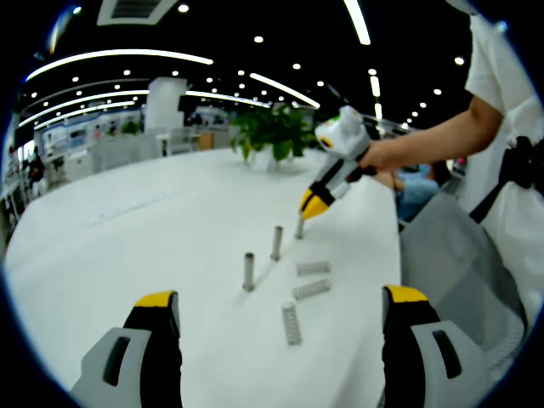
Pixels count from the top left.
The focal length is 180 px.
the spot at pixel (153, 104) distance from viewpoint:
350 cm
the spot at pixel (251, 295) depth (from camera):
21 cm
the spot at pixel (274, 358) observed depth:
14 cm
